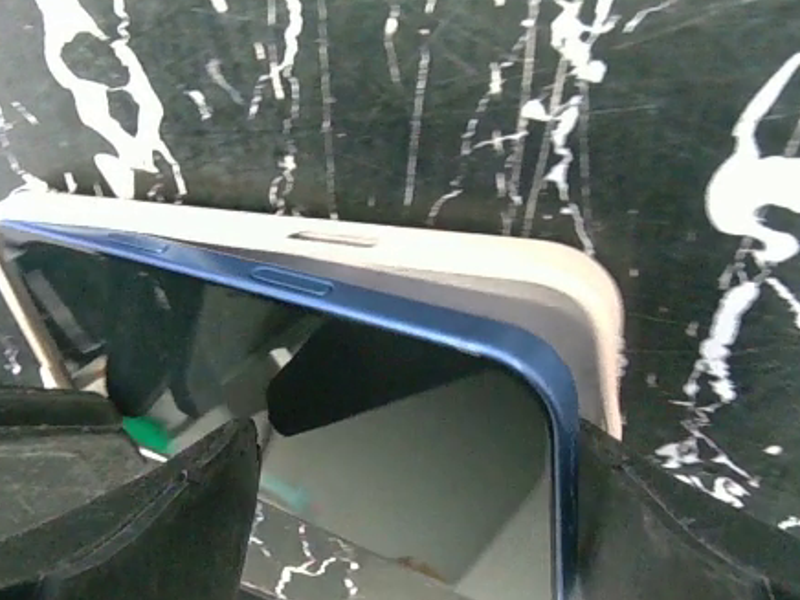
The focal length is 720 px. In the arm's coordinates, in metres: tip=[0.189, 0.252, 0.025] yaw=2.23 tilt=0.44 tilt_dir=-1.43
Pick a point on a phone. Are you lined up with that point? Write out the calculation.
Phone: at (419, 422)
Where the gripper would land: (410, 438)
Gap right in the picture ≈ 0.005 m
Gap up in the picture ≈ 0.014 m
Picture right, in the arm's axes = (cos(yaw), sin(yaw)) = (cos(2.23), sin(2.23)) = (-0.612, 0.790)
Picture up, in the arm's axes = (-sin(yaw), cos(yaw)) = (-0.790, -0.612)
Move = gap right × picture right + gap up × picture up = 0.005 × (-0.612, 0.790) + 0.014 × (-0.790, -0.612) = (-0.014, -0.005) m
Target = tip + move = (0.189, 0.252) + (-0.014, -0.005) = (0.175, 0.247) m
Distance to move = √((-0.014)² + (-0.005)²) = 0.015 m
Lined up (within 0.02 m)? 0.015 < 0.02, so yes
